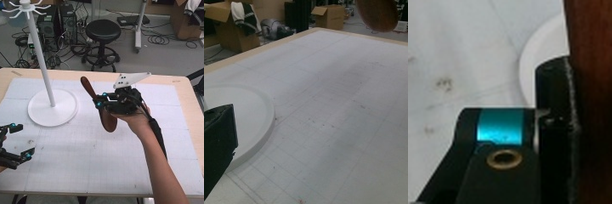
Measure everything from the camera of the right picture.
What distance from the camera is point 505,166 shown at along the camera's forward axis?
0.219ft

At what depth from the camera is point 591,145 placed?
98 mm

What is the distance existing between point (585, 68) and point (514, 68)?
0.32m

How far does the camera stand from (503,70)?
41.0cm

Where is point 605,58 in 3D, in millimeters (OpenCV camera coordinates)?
(22, -10, 93)

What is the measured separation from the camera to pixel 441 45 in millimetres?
445

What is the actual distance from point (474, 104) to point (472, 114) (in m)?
0.30

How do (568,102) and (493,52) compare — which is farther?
(493,52)

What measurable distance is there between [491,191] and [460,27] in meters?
0.41

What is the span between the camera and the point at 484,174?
0.07 m

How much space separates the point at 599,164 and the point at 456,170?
37 millimetres

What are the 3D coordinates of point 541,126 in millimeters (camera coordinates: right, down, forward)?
(6, 4, 77)

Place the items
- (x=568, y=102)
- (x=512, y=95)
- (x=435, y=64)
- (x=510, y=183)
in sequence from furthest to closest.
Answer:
(x=435, y=64) > (x=512, y=95) > (x=568, y=102) > (x=510, y=183)

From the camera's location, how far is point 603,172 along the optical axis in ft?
0.33

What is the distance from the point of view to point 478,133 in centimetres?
8.4

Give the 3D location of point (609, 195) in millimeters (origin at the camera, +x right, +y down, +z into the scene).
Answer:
(24, 22, 99)

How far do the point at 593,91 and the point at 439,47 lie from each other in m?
0.36

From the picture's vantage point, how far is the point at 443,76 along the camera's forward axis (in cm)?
41.4

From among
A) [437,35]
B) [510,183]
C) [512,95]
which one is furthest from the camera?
[437,35]

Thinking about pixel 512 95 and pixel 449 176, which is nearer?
pixel 449 176

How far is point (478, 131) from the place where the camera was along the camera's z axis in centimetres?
8.4

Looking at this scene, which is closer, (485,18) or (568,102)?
(568,102)
